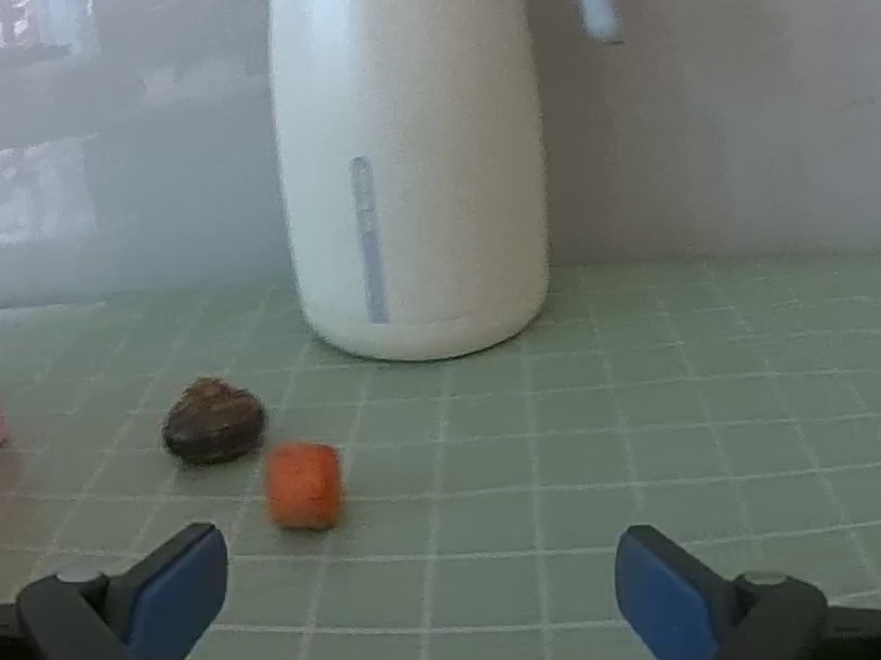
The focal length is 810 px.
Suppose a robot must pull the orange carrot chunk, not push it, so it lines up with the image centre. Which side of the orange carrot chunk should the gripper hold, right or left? right
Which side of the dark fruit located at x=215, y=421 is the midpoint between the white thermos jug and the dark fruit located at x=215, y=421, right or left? right
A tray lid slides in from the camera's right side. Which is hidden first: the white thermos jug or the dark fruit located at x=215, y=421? the white thermos jug
